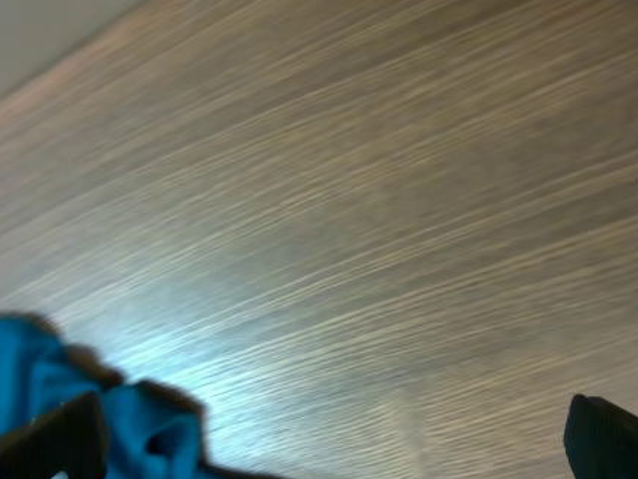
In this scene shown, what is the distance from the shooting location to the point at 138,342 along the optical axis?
0.295 meters

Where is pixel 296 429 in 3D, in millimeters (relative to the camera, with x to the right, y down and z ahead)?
(-12, 101, 254)

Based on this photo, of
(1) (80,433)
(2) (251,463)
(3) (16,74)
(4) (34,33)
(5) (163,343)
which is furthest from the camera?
(3) (16,74)

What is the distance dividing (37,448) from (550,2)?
0.269m

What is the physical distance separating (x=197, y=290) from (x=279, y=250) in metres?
0.057

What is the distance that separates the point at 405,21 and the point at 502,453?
0.225 m

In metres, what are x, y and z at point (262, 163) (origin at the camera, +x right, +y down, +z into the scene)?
(-0.032, -0.044, 0.279)

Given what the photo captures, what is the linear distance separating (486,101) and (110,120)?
23.7cm

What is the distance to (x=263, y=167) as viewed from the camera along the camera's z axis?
0.278 meters

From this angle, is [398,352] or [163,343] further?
[163,343]

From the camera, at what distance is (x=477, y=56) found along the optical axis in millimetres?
241

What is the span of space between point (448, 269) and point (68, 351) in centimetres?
24.3

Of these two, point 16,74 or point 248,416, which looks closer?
point 248,416

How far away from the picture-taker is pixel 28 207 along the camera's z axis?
33.8 centimetres

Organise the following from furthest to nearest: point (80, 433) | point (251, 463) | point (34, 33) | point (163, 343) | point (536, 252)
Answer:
point (34, 33), point (163, 343), point (251, 463), point (536, 252), point (80, 433)

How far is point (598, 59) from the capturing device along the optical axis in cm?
22.1

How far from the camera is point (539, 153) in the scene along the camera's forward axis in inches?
8.90

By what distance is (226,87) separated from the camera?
11.51 inches

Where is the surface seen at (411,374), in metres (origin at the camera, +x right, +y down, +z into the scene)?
(0.046, 0.068, 0.237)

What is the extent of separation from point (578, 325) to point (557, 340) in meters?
0.011

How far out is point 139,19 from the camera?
1.053 ft

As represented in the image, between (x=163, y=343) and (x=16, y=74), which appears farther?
(x=16, y=74)

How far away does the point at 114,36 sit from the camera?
12.87 inches
